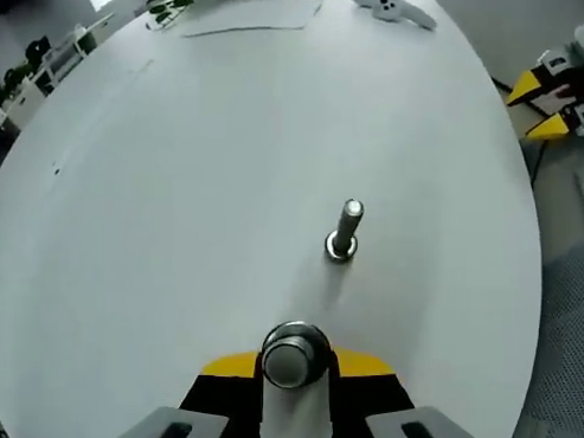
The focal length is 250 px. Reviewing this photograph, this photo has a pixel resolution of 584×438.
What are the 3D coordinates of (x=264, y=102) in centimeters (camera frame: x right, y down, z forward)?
(-2.7, -12.0, 23.7)

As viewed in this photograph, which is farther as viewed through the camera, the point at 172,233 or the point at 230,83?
the point at 230,83

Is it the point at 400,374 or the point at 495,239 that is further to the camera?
the point at 495,239

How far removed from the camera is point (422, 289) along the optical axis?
0.489 feet

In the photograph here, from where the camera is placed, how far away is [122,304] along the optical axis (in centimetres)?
15.7

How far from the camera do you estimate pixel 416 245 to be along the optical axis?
0.162m

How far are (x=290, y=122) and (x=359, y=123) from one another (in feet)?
0.207

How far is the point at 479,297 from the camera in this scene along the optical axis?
14.1 centimetres

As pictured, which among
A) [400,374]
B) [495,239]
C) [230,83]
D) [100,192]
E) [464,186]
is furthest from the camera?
[230,83]

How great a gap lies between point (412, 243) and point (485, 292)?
73 millimetres

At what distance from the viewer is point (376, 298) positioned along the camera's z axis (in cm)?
14.9

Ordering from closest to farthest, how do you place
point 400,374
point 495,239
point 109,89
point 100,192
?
point 400,374
point 495,239
point 100,192
point 109,89

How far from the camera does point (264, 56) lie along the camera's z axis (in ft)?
0.938

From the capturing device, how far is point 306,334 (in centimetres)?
12.5

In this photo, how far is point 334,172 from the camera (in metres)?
0.192

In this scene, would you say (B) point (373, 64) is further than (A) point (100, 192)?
Yes

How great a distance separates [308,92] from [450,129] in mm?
153

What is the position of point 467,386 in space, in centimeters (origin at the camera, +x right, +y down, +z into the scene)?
(12.5, 11.4, 11.4)

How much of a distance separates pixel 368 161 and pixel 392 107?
0.085 meters

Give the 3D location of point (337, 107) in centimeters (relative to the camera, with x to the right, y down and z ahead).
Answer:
(4.4, -11.0, 22.7)

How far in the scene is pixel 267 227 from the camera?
0.577ft

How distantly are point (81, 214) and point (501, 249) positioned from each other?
406 millimetres

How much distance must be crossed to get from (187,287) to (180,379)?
0.067m
